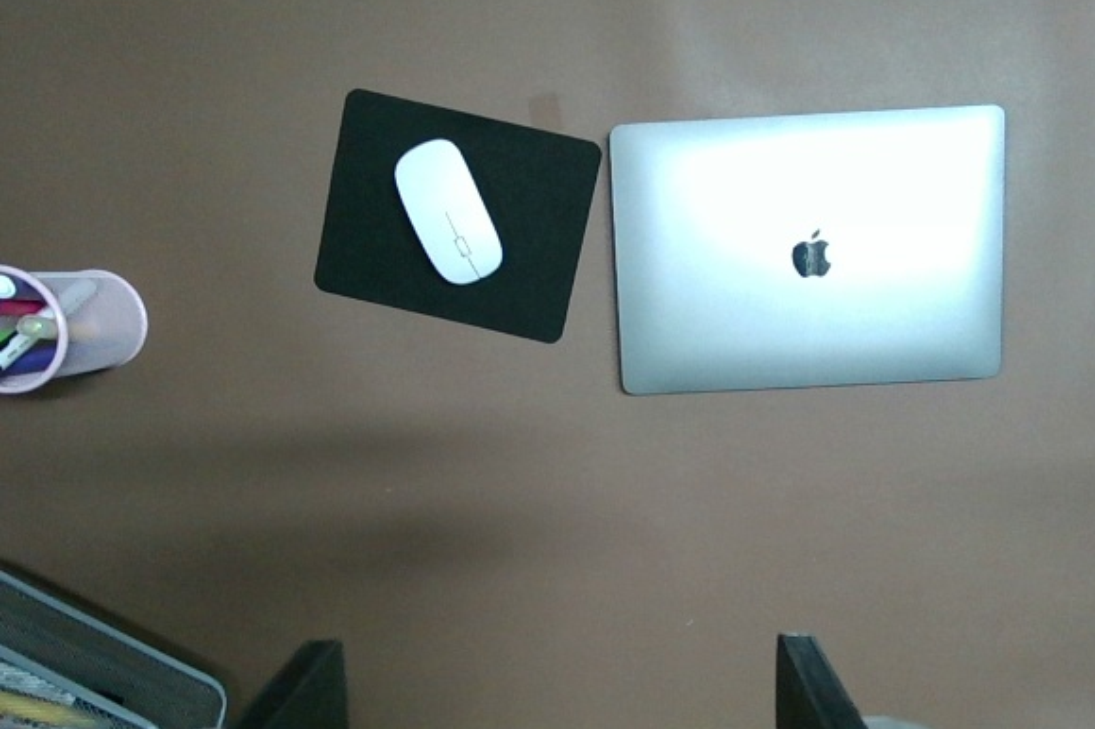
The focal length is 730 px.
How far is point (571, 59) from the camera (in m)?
0.566
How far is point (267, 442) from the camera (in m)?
0.616
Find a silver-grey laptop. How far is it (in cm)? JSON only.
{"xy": [799, 250], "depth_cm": 57.3}
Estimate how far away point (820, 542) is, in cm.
61.2
